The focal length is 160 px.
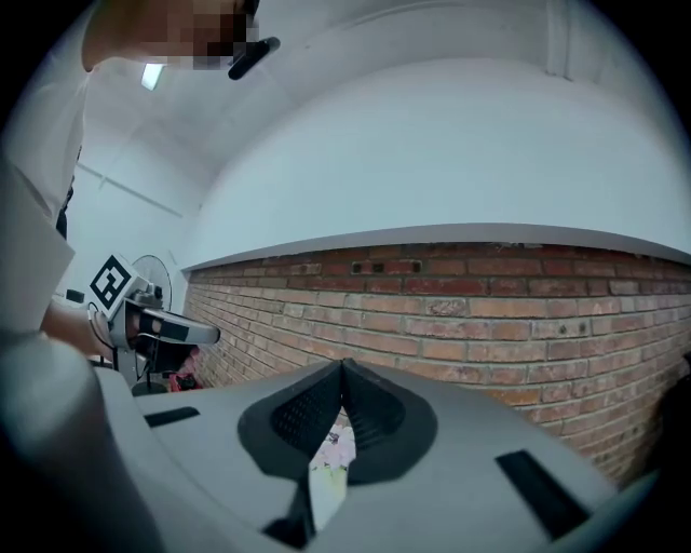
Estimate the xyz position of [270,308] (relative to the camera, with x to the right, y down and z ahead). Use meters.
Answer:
(-0.344, 0.139, 0.705)

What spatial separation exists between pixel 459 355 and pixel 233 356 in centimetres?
103.7

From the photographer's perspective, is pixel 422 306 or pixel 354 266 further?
pixel 354 266

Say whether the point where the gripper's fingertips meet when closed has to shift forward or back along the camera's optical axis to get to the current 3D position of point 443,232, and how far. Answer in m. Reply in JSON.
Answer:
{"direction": "forward", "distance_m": 0.253}

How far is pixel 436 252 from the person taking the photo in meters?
0.447

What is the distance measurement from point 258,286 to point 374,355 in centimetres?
66.0

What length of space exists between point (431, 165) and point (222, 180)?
75.78 inches

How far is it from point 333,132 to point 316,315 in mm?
857

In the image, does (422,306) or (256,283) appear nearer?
(422,306)

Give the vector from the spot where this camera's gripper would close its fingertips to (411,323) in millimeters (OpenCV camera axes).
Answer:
(193, 74, 324)

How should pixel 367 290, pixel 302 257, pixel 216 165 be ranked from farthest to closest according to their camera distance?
pixel 216 165
pixel 302 257
pixel 367 290

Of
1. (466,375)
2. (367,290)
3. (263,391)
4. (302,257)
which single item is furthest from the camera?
(302,257)

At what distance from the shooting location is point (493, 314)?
33.4 centimetres

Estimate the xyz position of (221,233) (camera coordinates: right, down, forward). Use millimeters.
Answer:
(-794, -285, 887)

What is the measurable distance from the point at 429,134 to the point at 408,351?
68.8cm

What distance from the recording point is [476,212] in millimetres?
295

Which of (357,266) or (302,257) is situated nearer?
(357,266)

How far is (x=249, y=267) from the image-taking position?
87.8 centimetres

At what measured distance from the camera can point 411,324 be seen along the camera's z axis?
43.0 centimetres

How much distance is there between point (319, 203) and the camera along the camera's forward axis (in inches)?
20.67

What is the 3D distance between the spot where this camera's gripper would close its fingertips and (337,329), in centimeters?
43.9

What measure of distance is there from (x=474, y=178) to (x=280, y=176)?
822 mm

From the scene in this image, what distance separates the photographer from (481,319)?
34.8 centimetres

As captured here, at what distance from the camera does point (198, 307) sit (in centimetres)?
120.3

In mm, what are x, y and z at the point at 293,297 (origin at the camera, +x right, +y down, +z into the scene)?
(-216, 81, 655)

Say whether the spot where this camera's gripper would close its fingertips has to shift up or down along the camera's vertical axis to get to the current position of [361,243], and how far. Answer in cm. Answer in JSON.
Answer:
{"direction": "up", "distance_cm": 15.8}

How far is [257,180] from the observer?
0.847 meters
